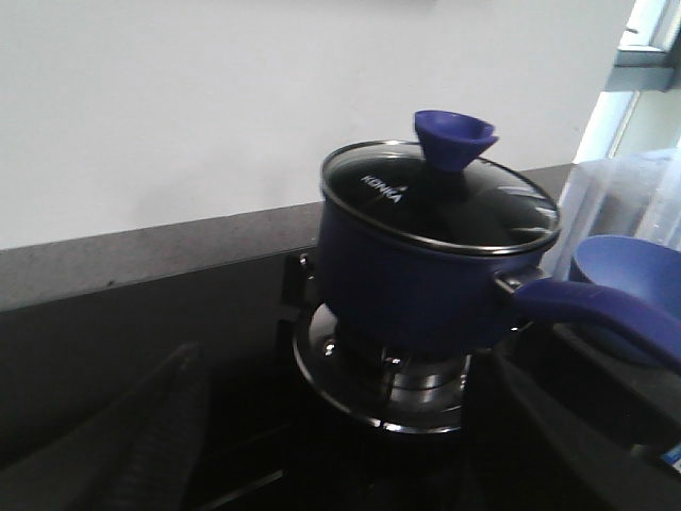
If a crop mistakenly cut the purple-blue lid knob out of the photo, which half was removed, left or right?

right

If the goal is to get the purple-blue lid knob farther from the photo's vertical midline, should I tap its right or left side?

left

